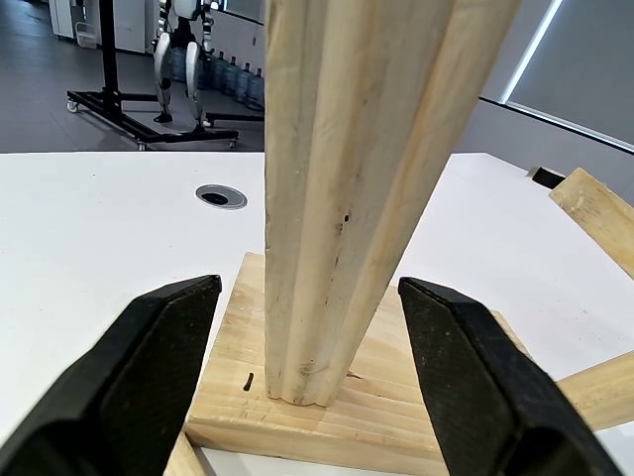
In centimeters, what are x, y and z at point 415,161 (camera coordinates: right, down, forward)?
(2.3, -2.3, 7.0)

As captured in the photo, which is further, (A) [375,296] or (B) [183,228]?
(B) [183,228]

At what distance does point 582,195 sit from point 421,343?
178mm

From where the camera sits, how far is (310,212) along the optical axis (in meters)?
0.079

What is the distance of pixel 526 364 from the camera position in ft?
0.185

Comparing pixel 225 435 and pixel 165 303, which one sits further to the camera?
pixel 225 435

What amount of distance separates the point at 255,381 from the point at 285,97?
0.131 metres

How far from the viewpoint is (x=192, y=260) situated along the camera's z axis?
0.260 m

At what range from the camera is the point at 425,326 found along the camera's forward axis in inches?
3.17

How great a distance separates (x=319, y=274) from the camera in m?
0.092

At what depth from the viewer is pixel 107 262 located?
23.2 centimetres

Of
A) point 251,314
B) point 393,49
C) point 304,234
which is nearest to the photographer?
point 393,49

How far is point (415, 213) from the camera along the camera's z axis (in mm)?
79

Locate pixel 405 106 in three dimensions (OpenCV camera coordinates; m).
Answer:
(0.018, -0.032, 0.062)

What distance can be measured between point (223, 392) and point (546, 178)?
4.113 ft

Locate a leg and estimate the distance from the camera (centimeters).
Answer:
(347, 189), 7.4 centimeters

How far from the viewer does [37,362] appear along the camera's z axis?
162mm
